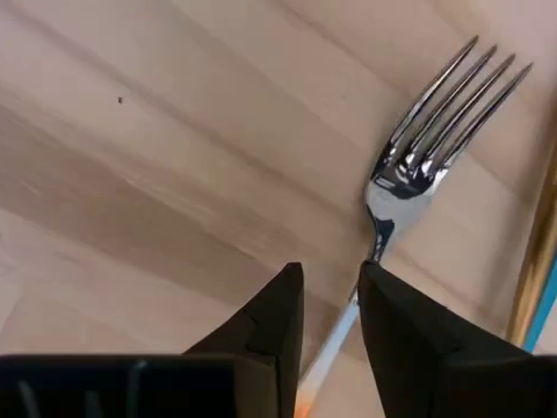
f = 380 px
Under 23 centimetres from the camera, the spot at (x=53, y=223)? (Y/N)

Y

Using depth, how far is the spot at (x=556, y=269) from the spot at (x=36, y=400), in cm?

Estimated: 14.4 centimetres.

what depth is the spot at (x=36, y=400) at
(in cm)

It's about 3.7 centimetres away.

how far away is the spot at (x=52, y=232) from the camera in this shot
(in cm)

About 11.4 centimetres.

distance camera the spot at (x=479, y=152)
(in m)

The depth is 0.114 metres.

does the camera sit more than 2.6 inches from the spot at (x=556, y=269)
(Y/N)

Y

